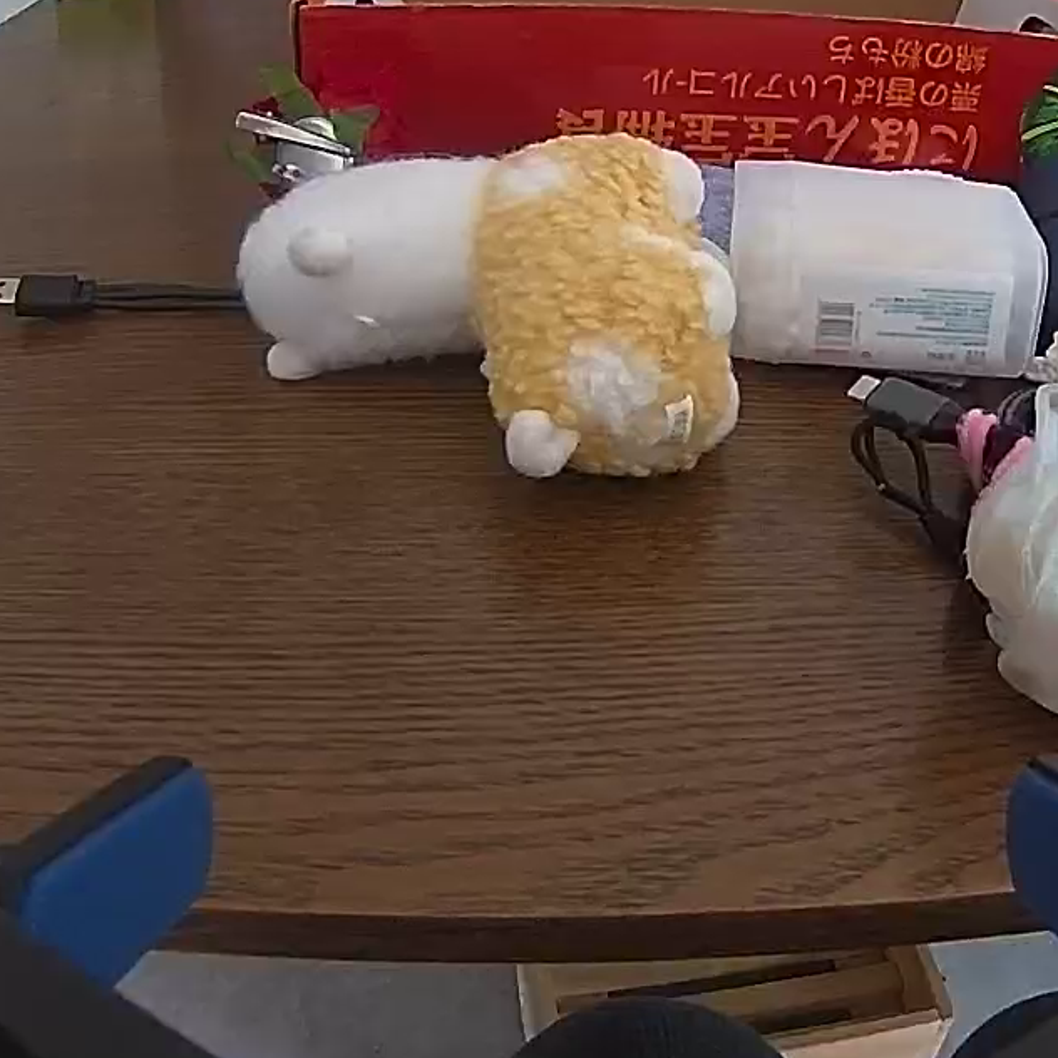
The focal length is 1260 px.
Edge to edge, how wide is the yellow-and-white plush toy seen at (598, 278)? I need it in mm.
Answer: 61 millimeters.
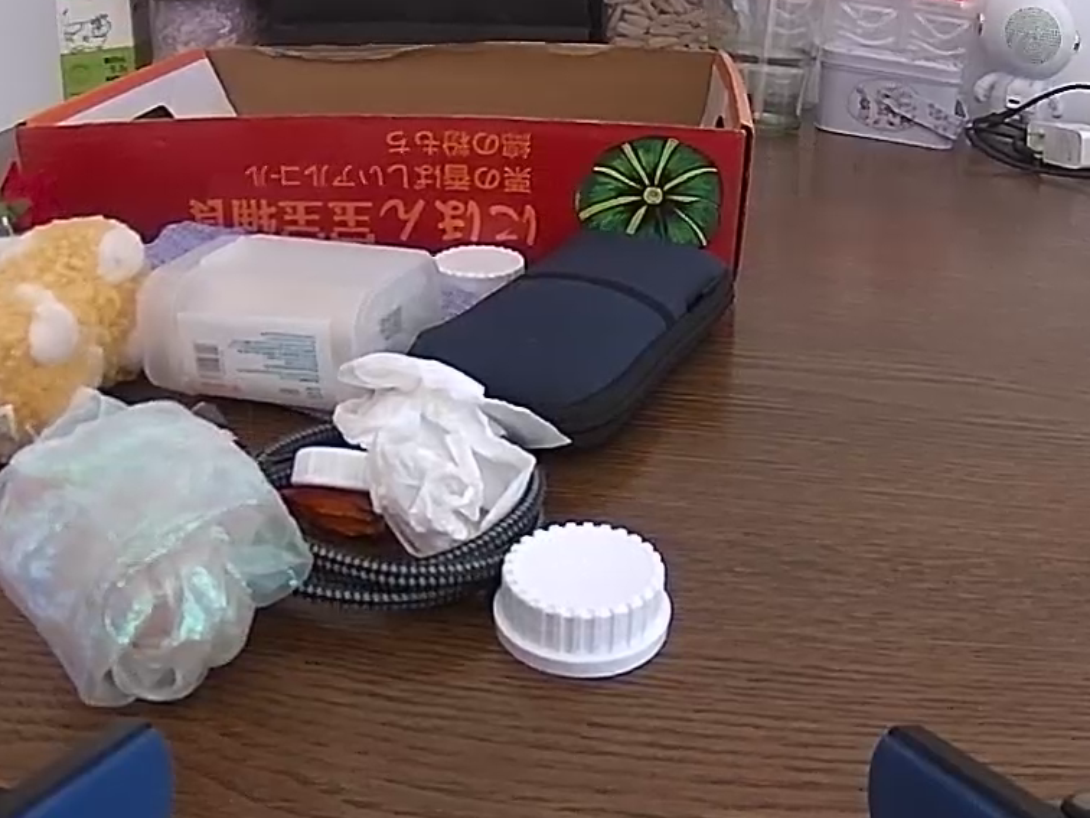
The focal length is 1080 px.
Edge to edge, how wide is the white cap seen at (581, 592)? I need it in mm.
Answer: 40 millimeters.
